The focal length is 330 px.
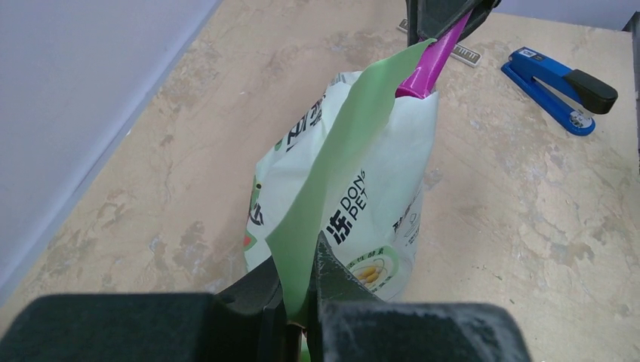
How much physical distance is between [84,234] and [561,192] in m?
0.621

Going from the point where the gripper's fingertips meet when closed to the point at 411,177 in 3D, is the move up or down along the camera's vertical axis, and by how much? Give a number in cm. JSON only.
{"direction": "up", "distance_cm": 2.9}

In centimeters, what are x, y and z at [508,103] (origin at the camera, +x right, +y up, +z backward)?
(26.8, 11.7, -47.0)

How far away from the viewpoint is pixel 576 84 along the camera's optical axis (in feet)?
1.339

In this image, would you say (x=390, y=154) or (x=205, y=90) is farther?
(x=205, y=90)

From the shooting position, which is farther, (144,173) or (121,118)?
(121,118)

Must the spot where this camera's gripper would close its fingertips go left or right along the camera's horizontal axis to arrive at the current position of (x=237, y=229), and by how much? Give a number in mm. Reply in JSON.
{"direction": "left", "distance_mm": 104}

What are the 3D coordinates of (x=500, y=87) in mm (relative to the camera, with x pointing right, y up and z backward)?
(263, 145, -483)

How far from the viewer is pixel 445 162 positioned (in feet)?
1.426

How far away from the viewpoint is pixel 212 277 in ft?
1.277

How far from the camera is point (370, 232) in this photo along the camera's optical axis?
0.573ft

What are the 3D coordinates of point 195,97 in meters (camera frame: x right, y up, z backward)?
(-0.209, 0.139, -0.520)

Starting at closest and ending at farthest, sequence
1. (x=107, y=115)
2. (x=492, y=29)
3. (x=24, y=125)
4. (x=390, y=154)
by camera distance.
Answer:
(x=390, y=154) → (x=24, y=125) → (x=107, y=115) → (x=492, y=29)

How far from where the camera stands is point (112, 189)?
1.490ft

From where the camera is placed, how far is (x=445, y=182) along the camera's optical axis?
42.2cm

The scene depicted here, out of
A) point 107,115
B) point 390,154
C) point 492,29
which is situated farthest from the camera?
point 492,29

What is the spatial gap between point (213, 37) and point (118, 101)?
199 mm

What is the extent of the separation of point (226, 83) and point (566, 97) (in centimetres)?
49.9

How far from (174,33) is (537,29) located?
0.620 meters

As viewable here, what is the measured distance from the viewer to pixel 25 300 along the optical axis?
0.393m

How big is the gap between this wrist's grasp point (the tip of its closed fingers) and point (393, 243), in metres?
0.068

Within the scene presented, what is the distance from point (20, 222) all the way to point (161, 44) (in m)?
0.341

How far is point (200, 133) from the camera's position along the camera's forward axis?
0.486m

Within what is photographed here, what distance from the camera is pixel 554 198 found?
401 mm

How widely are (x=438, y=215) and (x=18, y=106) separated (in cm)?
52.8

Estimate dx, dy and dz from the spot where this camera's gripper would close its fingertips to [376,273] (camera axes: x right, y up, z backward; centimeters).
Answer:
(3.9, -2.8, -4.4)

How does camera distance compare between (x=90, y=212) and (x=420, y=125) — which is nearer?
(x=420, y=125)
